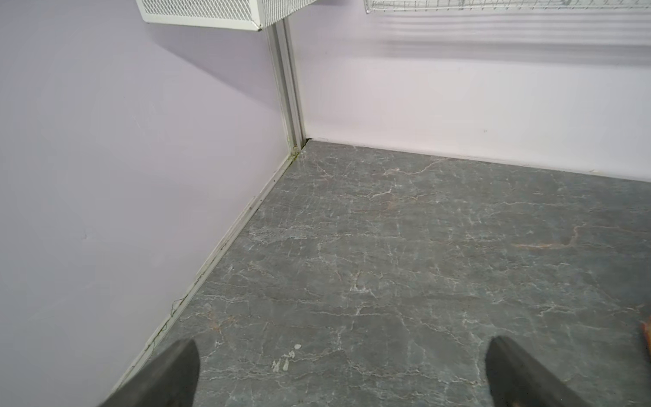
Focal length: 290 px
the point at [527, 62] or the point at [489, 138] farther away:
point at [489, 138]
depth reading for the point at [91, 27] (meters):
0.28
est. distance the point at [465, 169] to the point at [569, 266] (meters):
0.22
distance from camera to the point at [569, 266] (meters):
0.37
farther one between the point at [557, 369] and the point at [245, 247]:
point at [245, 247]
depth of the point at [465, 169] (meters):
0.53
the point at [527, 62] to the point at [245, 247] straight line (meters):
0.53
